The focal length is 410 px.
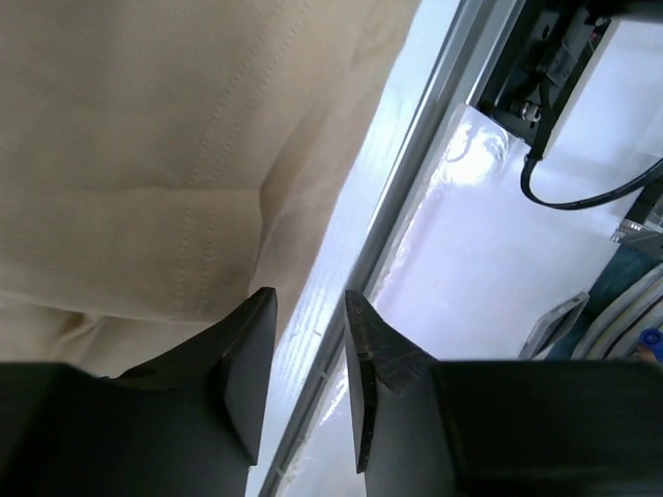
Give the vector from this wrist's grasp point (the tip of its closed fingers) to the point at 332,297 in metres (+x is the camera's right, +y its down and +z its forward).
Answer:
(0.010, 0.008, 0.076)

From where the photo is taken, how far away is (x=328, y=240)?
0.20 m

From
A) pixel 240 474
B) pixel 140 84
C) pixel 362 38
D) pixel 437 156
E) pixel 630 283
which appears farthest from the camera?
pixel 630 283

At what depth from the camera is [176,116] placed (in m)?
0.13

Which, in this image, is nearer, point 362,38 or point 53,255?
point 53,255

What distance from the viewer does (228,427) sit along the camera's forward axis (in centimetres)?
8.0

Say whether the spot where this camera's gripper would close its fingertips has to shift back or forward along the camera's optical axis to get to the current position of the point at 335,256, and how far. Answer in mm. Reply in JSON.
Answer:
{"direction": "forward", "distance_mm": 61}

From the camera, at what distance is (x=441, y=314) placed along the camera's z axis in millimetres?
323

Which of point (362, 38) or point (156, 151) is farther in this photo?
point (362, 38)

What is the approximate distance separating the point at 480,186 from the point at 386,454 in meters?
0.23

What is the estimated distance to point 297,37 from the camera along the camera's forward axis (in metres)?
0.14

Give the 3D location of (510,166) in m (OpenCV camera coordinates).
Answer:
(0.127, -0.059, 0.276)

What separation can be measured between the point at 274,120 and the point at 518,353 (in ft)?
1.81

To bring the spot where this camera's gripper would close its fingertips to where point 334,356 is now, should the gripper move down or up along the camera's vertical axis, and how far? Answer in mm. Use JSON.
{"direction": "down", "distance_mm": 50}

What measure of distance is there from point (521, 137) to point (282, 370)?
206 mm

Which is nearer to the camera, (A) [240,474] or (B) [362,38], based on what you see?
(A) [240,474]

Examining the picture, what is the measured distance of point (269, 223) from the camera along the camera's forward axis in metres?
0.17

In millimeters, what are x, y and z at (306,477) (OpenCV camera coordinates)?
(-14, 174, 312)

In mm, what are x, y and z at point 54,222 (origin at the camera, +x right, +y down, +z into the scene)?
(-78, -9, 116)

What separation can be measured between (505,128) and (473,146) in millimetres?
27

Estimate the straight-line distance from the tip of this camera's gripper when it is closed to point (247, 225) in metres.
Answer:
0.04

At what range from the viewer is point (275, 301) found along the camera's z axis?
0.482ft

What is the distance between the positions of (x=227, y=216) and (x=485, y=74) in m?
0.16

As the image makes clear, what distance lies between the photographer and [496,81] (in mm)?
218

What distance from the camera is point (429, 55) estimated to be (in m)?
0.18

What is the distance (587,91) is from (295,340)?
10.86 inches

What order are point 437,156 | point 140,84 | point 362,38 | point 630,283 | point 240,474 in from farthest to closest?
point 630,283, point 437,156, point 362,38, point 140,84, point 240,474
